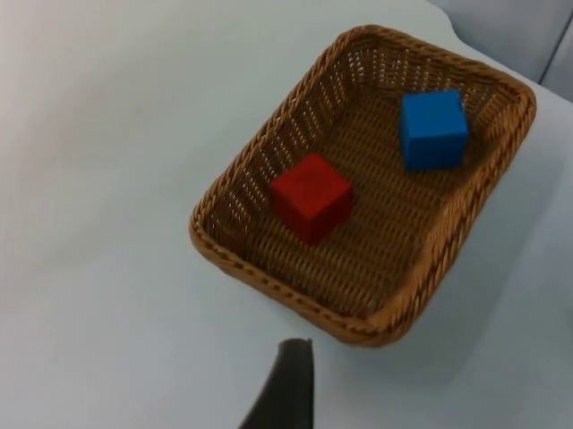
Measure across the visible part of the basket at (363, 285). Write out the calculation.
Physical size ≈ 19.6 cm
Edges: (271, 116), (467, 233)
Size in pixels = √((467 - 271)² + (233 - 116)²) = 228 px
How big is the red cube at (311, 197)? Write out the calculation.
Physical size ≈ 6.6 cm
Edges: (286, 172), (338, 224)
Size in pixels = √((338 - 286)² + (224 - 172)²) = 74 px
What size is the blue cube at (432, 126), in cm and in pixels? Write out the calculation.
Physical size ≈ 6.9 cm
Edges: (429, 92), (437, 168)
Size in pixels = √((437 - 429)² + (168 - 92)²) = 76 px
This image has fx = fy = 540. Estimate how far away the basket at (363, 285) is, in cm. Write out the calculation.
Distance = focal length × physical size / size in pixels = 540 × 19.6 / 228 = 46.4 cm
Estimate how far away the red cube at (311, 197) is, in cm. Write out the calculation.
Distance = focal length × physical size / size in pixels = 540 × 6.6 / 74 = 48.2 cm
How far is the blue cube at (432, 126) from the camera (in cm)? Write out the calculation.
Distance = focal length × physical size / size in pixels = 540 × 6.9 / 76 = 49.0 cm
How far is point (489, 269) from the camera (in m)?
0.469
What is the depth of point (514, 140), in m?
0.455
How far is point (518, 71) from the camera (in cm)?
60.9
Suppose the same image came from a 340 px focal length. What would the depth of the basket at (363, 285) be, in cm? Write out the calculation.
Distance = focal length × physical size / size in pixels = 340 × 19.6 / 228 = 29.2 cm
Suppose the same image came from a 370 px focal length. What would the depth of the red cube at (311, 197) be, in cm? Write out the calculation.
Distance = focal length × physical size / size in pixels = 370 × 6.6 / 74 = 33.0 cm
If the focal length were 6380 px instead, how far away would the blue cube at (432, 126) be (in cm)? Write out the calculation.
Distance = focal length × physical size / size in pixels = 6380 × 6.9 / 76 = 579.2 cm
